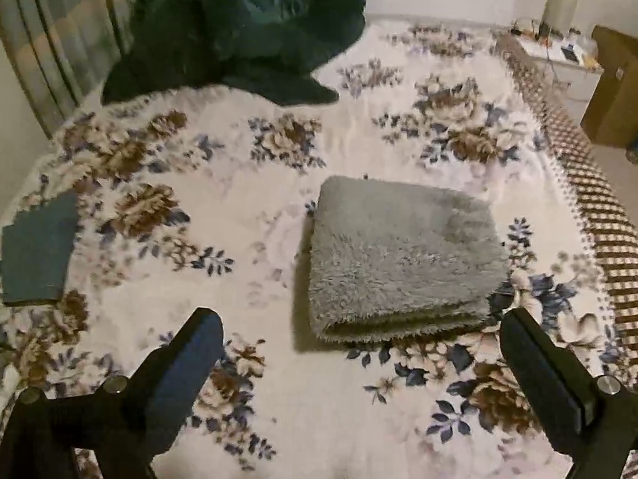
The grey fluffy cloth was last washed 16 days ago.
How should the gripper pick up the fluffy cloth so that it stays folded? Pinch all the layers together and lift slowly.
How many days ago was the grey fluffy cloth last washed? 16 days ago
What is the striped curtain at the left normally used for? It is used to cover a window to block light and give privacy.
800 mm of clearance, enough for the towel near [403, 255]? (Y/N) Y
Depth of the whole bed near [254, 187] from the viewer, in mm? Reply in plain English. Close to 892 mm.
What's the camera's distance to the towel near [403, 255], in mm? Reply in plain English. That's 578 mm.
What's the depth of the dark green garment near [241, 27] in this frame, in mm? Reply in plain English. It's about 1119 mm away.
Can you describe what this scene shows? A bed with a pale floral cover has a folded grey fluffy cloth near the middle, a smaller blue-grey folded cloth on the left and a dark green fabric item at the far end. Two black gripper fingers reach in from the bottom corners. A striped curtain hangs at the far left, and a white bedside unit with small items on it stands at the far right.
